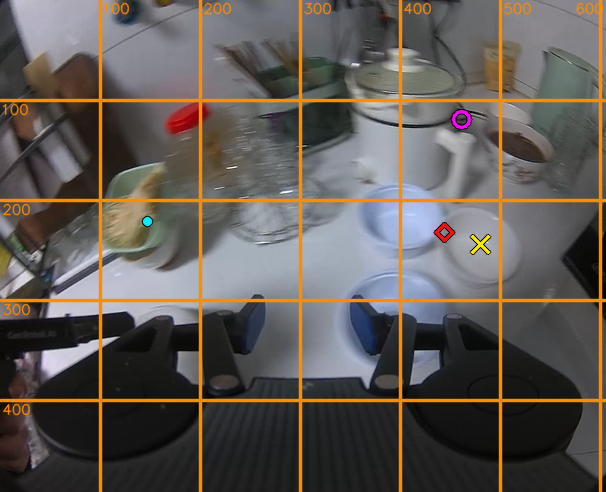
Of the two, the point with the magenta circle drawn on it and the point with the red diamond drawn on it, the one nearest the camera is the point with the red diamond drawn on it.
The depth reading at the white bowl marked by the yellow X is 34.8 centimetres.
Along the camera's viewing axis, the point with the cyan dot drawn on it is 35.1 centimetres out.
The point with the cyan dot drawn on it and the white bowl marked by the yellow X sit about 47.7 centimetres from each other.
